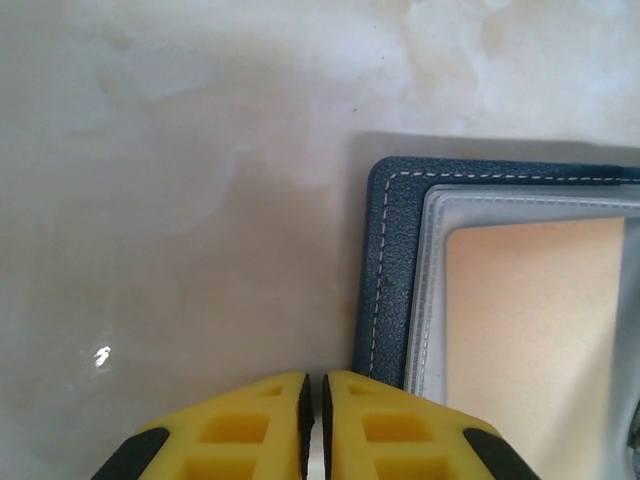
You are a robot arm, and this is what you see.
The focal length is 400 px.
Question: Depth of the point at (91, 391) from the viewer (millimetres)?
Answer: About 82mm

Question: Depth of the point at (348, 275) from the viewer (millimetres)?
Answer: About 87mm

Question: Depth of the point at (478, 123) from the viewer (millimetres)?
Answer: About 85mm

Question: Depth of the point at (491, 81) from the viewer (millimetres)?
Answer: About 84mm

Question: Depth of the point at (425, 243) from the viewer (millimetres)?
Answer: About 85mm

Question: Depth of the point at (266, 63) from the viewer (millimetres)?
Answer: About 75mm

